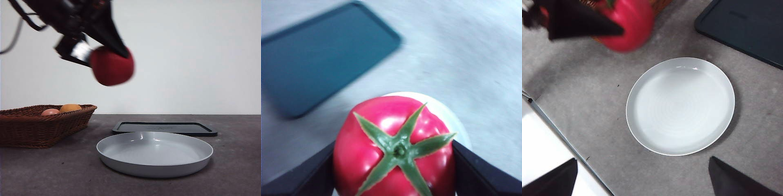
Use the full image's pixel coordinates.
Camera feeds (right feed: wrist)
For the plate near [681, 106], the width is 186 mm.
